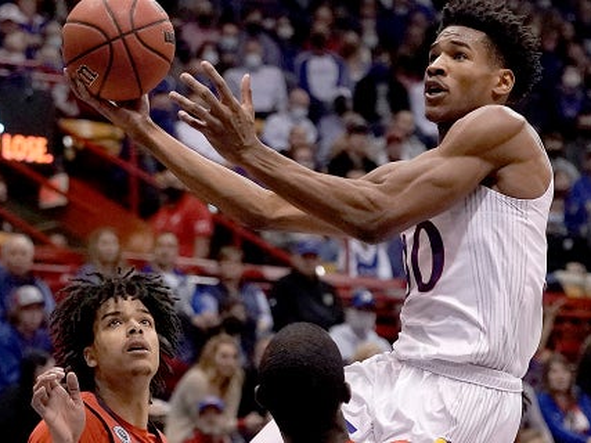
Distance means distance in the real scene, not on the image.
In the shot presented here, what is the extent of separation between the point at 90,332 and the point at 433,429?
4.76 feet

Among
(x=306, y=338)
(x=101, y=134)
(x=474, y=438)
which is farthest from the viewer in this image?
(x=101, y=134)

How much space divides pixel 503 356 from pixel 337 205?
62cm

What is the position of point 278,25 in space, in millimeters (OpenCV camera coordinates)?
(-175, -2057, 16626)

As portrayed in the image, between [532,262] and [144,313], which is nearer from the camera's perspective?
[532,262]

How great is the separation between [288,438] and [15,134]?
883 centimetres

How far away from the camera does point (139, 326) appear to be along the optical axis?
519 cm

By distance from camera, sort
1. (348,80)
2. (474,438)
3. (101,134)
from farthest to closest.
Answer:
(348,80)
(101,134)
(474,438)

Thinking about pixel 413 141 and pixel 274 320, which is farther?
pixel 413 141

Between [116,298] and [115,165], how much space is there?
7892 mm

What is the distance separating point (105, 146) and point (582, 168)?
553cm

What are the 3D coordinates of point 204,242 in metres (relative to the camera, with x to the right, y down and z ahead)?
(-0.70, 0.16, 12.03)

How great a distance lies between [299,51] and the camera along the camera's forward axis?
16522 millimetres

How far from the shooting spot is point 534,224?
14.5 ft

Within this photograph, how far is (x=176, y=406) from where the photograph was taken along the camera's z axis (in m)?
9.40

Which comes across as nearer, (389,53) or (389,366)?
(389,366)

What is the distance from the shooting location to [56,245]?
1185 centimetres

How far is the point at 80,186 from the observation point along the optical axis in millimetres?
13309

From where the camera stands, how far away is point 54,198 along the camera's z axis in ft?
42.6

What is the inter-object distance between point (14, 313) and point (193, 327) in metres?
1.18

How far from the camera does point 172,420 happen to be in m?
9.38

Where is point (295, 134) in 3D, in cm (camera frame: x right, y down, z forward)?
(0, -75, 1364)

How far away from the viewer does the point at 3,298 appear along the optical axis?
9.98 meters
